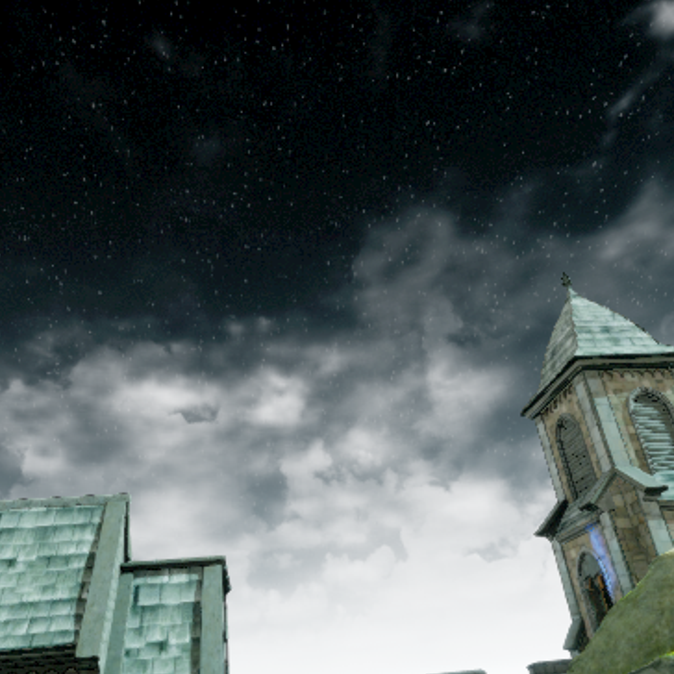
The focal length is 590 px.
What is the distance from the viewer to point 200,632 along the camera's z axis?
1820cm

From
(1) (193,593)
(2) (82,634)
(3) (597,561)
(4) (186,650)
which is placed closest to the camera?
(2) (82,634)

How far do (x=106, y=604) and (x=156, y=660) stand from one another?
94.3 inches

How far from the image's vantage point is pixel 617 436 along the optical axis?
24.3 meters

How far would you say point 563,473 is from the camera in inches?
1070

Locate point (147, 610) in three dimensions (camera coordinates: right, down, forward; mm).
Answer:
(-6405, 9269, 18890)

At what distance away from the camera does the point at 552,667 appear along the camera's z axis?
21.0 meters

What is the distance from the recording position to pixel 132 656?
57.6 feet

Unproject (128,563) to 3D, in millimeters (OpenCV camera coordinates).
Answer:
(-7349, 8070, 19884)

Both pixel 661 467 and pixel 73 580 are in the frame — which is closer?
pixel 73 580

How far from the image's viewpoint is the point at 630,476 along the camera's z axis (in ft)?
73.6

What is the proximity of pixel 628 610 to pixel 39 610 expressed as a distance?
16341mm

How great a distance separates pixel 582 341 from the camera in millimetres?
27273

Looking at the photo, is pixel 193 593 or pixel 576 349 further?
pixel 576 349

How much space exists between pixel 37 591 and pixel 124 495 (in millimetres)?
4306

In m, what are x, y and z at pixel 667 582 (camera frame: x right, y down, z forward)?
(5.22, 3.94, 9.24)

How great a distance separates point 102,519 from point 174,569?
3.10 metres

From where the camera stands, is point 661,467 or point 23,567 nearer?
point 23,567

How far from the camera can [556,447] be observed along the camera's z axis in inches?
1096

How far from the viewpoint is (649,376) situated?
2607 cm

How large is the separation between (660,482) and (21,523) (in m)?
23.1

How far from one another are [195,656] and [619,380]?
2012 centimetres

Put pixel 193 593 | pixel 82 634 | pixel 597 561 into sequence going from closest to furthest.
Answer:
pixel 82 634
pixel 193 593
pixel 597 561
